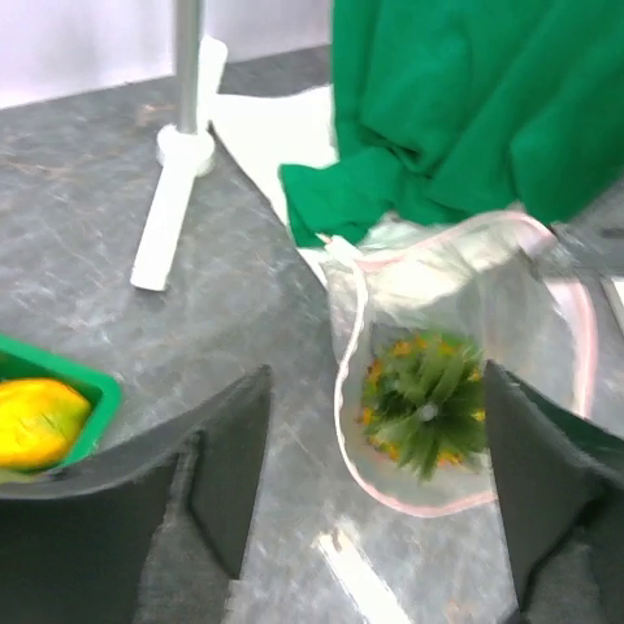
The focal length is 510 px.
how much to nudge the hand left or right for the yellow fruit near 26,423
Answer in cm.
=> Left: 24.5 centimetres.
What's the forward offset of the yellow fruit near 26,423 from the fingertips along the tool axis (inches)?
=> Approximately 3.3 inches.
